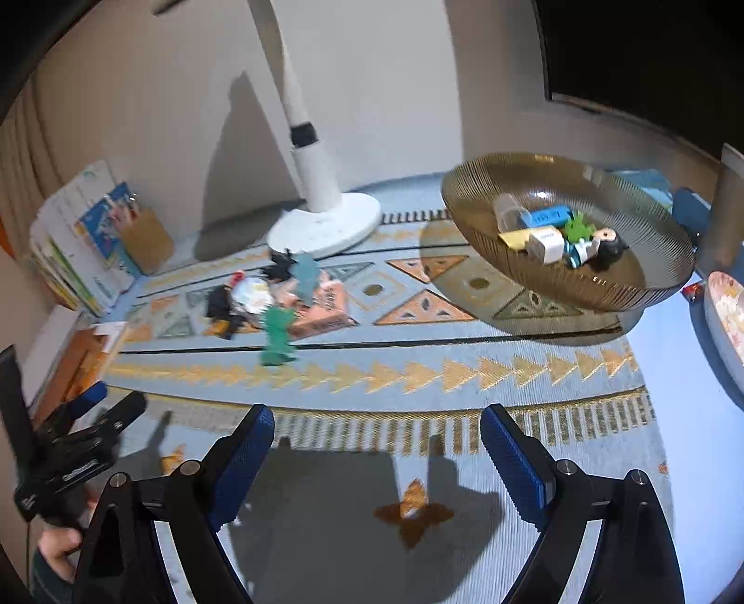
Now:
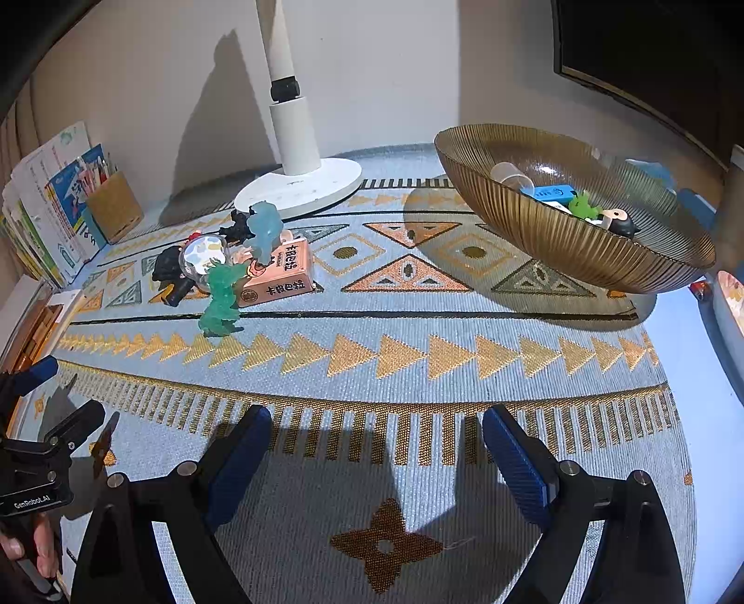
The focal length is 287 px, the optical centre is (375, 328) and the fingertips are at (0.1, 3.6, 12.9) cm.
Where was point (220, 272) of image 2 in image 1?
[273, 315]
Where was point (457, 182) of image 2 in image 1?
[461, 228]
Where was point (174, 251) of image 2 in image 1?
[222, 291]
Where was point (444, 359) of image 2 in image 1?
[454, 377]
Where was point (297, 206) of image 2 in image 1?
[327, 247]
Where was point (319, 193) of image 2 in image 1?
[345, 233]
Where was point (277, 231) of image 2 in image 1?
[316, 276]
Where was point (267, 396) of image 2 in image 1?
[322, 411]
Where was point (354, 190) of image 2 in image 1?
[375, 226]
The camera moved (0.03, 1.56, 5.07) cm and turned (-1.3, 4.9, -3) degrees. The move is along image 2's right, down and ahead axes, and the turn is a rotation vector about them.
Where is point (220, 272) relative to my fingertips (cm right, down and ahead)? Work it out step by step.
In image 1: (273, 315)
Lens distortion: too large to triangulate
Estimated depth ≈ 16.9 cm
Right of the camera ≈ -10.3 cm
Down from the camera ≈ -3.8 cm
Offset = (right, down, depth) - fingertips = (-10.3, -3.8, 16.9) - (0.1, 3.6, 12.9) = (-10.4, -7.4, 4.0) cm
If I closed now, would that point be between the fingertips? no
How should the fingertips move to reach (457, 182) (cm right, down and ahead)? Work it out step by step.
In image 1: (461, 228)
Lens distortion: too large to triangulate
Estimated depth ≈ 17.1 cm
Right of the camera ≈ 5.6 cm
Down from the camera ≈ -9.9 cm
Offset = (right, down, depth) - fingertips = (5.6, -9.9, 17.1) - (0.1, 3.6, 12.9) = (5.5, -13.5, 4.2) cm
If I closed now, would that point be between the fingertips? no
